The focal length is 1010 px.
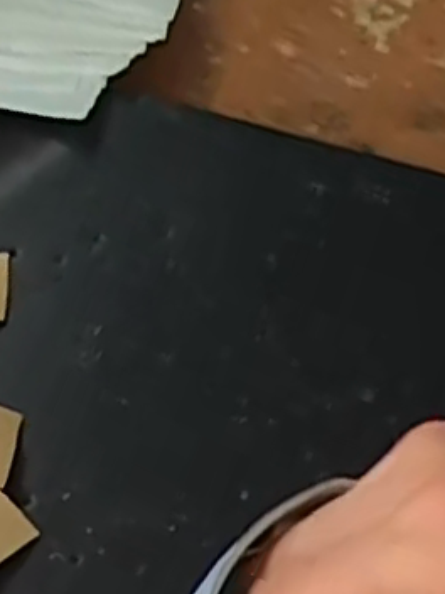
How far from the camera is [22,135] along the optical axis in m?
0.38

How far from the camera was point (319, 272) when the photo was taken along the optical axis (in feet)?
1.14

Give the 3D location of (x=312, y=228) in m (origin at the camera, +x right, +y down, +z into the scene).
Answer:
(0.030, -0.023, 0.356)

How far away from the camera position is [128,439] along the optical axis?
310 mm

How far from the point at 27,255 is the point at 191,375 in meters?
0.07

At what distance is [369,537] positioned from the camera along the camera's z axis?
21.8cm

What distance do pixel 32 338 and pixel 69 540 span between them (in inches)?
2.85

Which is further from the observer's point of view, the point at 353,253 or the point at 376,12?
the point at 376,12

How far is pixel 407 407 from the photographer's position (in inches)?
12.50

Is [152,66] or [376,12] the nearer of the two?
[152,66]

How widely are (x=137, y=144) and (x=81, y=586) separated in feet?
0.55

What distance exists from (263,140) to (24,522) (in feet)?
0.55

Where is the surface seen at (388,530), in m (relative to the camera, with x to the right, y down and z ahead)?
(0.035, 0.050, 0.215)

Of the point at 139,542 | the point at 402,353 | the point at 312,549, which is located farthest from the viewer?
the point at 402,353

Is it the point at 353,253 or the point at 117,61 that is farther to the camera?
the point at 117,61

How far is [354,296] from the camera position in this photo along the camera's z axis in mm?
338

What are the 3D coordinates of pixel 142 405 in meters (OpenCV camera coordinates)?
(-0.025, 0.034, 0.318)

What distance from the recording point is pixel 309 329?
33.4cm

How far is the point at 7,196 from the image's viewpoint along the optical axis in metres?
0.36

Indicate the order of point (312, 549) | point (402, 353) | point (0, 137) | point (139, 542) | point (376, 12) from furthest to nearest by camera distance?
point (376, 12)
point (0, 137)
point (402, 353)
point (139, 542)
point (312, 549)

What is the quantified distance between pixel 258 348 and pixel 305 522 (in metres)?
0.10

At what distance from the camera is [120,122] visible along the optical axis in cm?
38.0

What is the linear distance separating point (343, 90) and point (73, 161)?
0.12 metres
